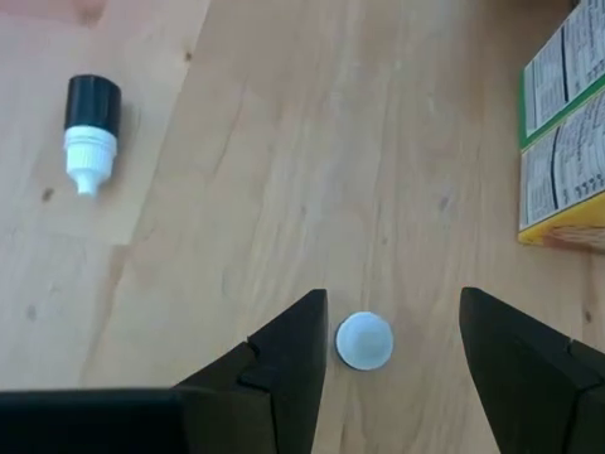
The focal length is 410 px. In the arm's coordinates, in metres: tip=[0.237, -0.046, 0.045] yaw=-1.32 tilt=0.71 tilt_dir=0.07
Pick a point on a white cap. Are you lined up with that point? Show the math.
White cap: pixel (366, 341)
Spot straight below the gripper: (376, 313)
Offset right in the image ≈ -0.004 m
Offset up in the image ≈ -0.008 m
Image right, in the arm's axes = (cos(yaw), sin(yaw)) = (cos(-1.32), sin(-1.32)) = (0.248, -0.969)
Image up, in the arm's axes = (-sin(yaw), cos(yaw)) = (0.969, 0.248)
Move = offset right · image right + offset up · image up = -0.004 · (0.248, -0.969) + (-0.008) · (0.969, 0.248) = (-0.009, 0.002) m
New position = tip + move = (0.237, -0.046) + (-0.009, 0.002) = (0.228, -0.044) m
Distance to move = √((-0.009)² + 0.002²) = 0.009 m
Lined up (within 0.02 m)? 0.009 < 0.02, so yes
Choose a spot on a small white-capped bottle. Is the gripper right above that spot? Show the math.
Small white-capped bottle: pixel (93, 92)
Spot straight below the gripper: (376, 313)
Offset right in the image ≈ -0.109 m
Offset up in the image ≈ 0.088 m
Image right, in the arm's axes = (cos(yaw), sin(yaw)) = (cos(-1.32), sin(-1.32)) = (0.248, -0.969)
Image up, in the arm's axes = (-sin(yaw), cos(yaw)) = (0.969, 0.248)
Move = offset right · image right + offset up · image up = -0.109 · (0.248, -0.969) + 0.088 · (0.969, 0.248) = (0.058, 0.127) m
New position = tip + move = (0.237, -0.046) + (0.058, 0.127) = (0.295, 0.081) m
Distance to move = √(0.058² + 0.127²) = 0.140 m
Lined up (within 0.02 m)? 0.140 ≥ 0.02, so no
